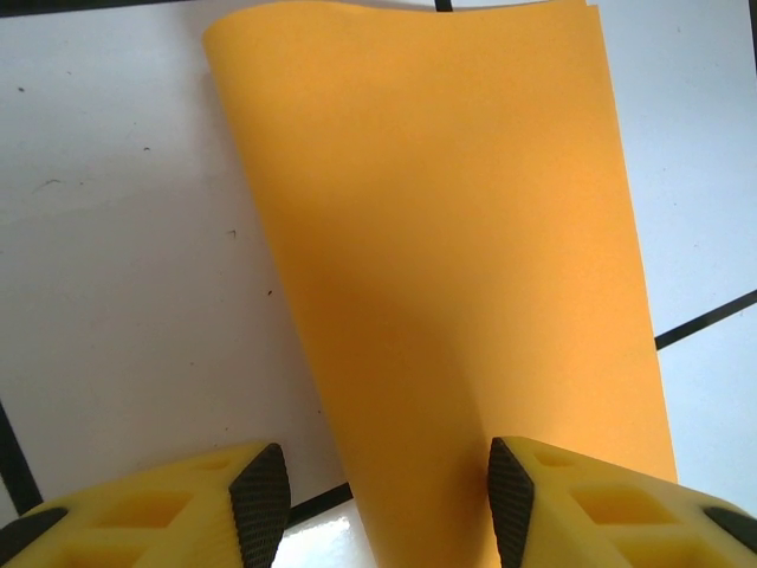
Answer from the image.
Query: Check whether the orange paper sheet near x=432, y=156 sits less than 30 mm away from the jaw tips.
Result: no
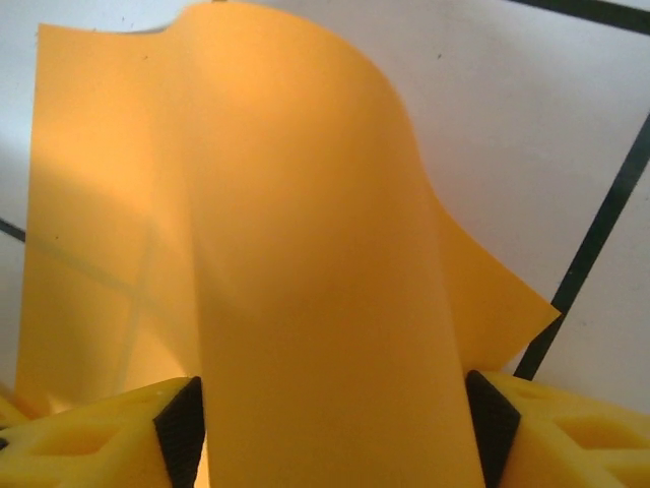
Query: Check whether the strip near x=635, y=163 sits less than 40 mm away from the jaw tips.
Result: no
